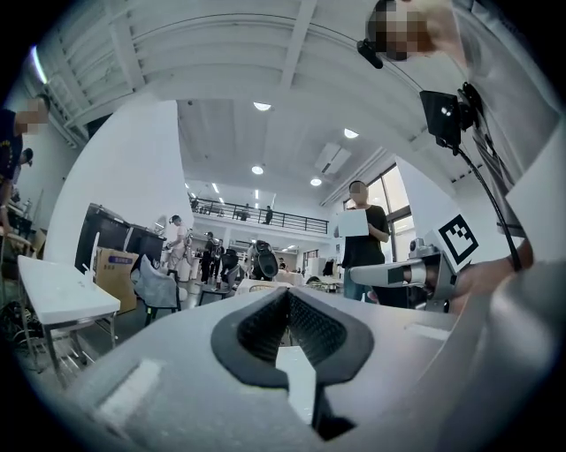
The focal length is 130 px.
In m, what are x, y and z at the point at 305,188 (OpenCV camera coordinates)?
(1.219, -2.023, 7.663)

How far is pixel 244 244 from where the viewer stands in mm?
6857

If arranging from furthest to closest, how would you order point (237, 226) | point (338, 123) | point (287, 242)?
1. point (287, 242)
2. point (237, 226)
3. point (338, 123)

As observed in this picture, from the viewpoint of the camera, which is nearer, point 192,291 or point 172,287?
point 172,287

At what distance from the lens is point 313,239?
693.6 cm

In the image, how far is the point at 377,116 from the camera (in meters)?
1.147

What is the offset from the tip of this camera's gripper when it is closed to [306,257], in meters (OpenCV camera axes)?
(1.344, 2.130, 8.026)

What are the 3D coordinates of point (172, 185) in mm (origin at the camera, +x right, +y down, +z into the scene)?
(-2792, -922, 2691)

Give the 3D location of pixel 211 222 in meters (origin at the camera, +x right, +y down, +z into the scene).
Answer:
(-3.457, 0.013, 5.851)

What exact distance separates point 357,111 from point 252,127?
4907 millimetres

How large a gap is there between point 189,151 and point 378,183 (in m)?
9.157

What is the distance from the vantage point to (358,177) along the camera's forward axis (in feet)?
16.690

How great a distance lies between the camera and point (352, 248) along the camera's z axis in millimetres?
1184

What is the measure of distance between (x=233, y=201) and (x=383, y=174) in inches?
348.90

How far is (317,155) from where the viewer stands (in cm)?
555.4

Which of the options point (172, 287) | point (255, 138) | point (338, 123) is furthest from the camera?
point (255, 138)

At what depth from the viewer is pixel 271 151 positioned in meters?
5.719

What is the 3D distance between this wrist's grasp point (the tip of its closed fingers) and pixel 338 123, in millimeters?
1643

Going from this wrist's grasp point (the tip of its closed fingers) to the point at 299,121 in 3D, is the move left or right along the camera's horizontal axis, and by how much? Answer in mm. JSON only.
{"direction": "right", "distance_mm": 531}

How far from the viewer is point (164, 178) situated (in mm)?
2299

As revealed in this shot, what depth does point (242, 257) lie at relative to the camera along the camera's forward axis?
21.826 ft

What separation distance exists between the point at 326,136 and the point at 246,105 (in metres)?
3.265

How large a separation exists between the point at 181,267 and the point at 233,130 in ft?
18.218

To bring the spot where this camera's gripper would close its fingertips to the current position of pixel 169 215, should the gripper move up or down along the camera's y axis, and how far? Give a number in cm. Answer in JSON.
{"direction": "up", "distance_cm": 22.7}

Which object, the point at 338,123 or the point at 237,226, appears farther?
the point at 237,226

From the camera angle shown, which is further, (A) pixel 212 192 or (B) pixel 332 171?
(A) pixel 212 192

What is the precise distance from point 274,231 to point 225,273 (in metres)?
3.647
